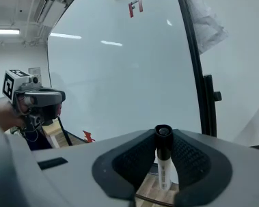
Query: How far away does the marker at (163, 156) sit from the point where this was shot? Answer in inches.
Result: About 4 in
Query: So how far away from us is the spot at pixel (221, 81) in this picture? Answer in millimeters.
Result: About 202 mm
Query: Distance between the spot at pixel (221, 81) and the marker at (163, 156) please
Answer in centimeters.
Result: About 25 cm
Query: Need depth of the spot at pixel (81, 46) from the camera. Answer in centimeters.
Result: About 46 cm
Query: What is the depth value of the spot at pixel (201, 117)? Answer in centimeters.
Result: About 23 cm
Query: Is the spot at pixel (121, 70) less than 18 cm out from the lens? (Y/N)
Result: N
